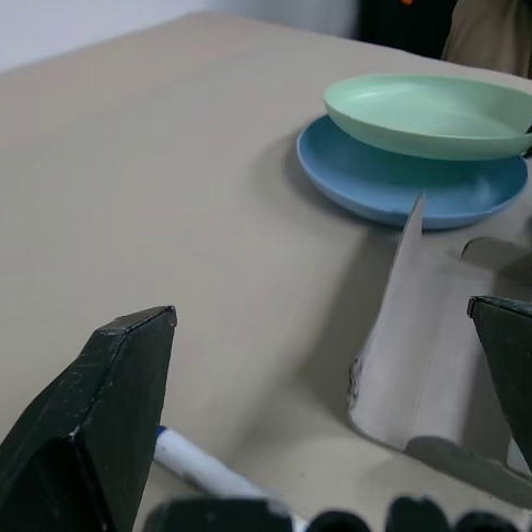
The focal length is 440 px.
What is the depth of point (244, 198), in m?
0.344
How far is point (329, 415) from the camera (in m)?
0.209
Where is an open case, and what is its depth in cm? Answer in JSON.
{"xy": [423, 334], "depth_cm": 24.5}
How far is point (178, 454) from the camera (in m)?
0.178
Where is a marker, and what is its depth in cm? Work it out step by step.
Pixel: (202, 471)
Edge pixels: (199, 487), (218, 460)
Span in pixels = √((218 − 199)² + (487 − 460)²) = 33 px
Actual span ≈ 1.3 cm
Depth = focal length × actual span ÷ span in pixels = 440 × 1.3 ÷ 33 = 17.3 cm
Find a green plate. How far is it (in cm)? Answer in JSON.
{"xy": [423, 112], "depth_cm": 43.2}
